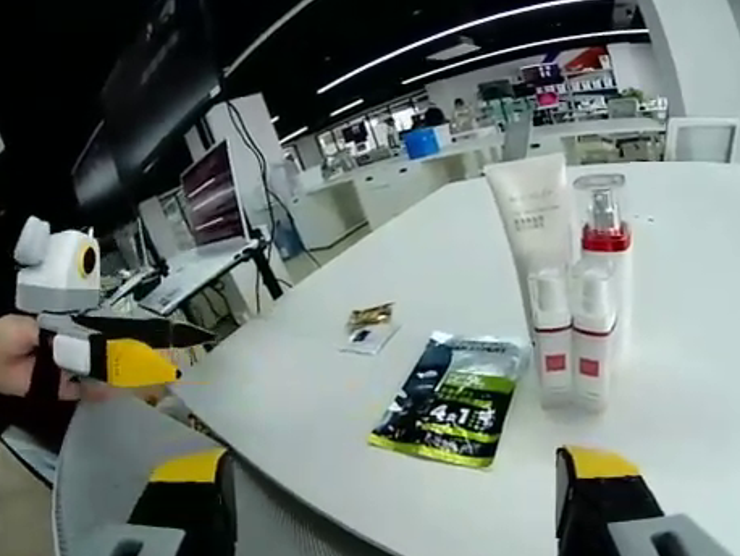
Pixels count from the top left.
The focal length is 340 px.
[request] Depth of the tall white tube at pixel x=530, y=220 from the viewer? Use a full sentence.
[reply] The camera is separated from the tall white tube at pixel x=530, y=220 by 8.9 inches.
[request] I need to know if pixel x=472, y=172 is closer than 60 inches to the camera. Write 1 for yes and 0 for no.
[reply] 0
[request] I want to know how far pixel x=302, y=416 is from the camera. Use a full sentence.
[reply] The estimated depth of pixel x=302, y=416 from the camera is 13.6 inches.
[request] I'd like the distance from the camera to the red collar at pixel x=606, y=240. Use a full sentence.
[reply] The red collar at pixel x=606, y=240 is at a depth of 7.5 inches.
[request] distance camera pixel x=419, y=99
Use a full sentence.
[reply] Relative to the camera, pixel x=419, y=99 sits at a depth of 203.9 inches.
[request] depth of pixel x=446, y=146
Use a full sentence.
[reply] Along the camera's viewing axis, pixel x=446, y=146 is 116.0 inches out.
[request] In this picture, how far from the camera is pixel x=320, y=175? Use a full sentence.
[reply] In this image, the depth of pixel x=320, y=175 is roughly 151.4 inches.
[request] How far apart, point to point, are pixel x=320, y=175 and the red collar at pixel x=606, y=240? Use a full sentence.
[reply] Going straight from pixel x=320, y=175 to the red collar at pixel x=606, y=240 covers 154.0 inches.
